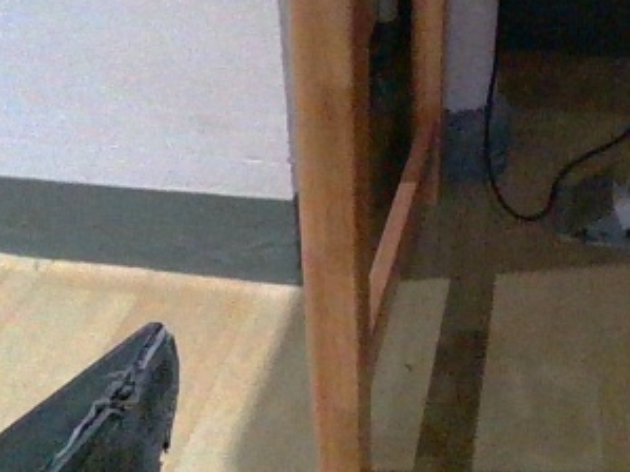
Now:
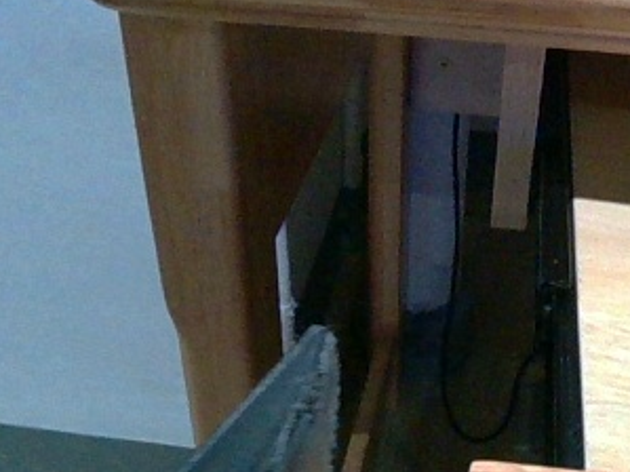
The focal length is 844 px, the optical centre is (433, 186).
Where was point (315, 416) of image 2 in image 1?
on the gripper
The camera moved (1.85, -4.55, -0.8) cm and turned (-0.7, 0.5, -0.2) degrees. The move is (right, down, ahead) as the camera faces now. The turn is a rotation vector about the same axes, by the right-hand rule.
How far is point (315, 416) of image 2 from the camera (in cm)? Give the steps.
Same point in image 1: it moves with the camera, so can't triangulate
Estimated depth: about 8.5 cm
